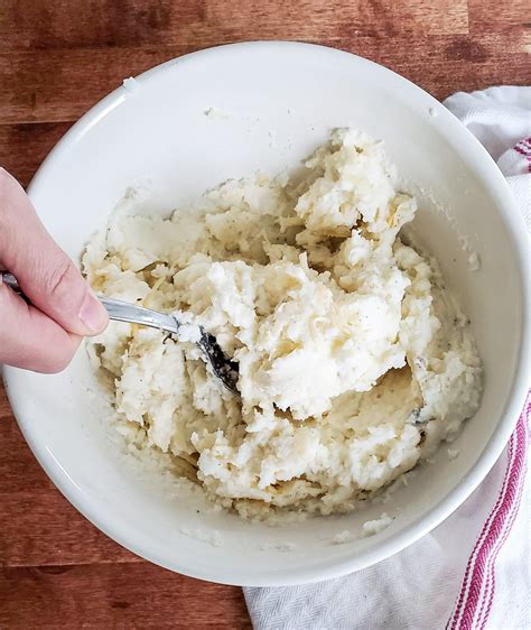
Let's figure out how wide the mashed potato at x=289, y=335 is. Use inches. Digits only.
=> 7
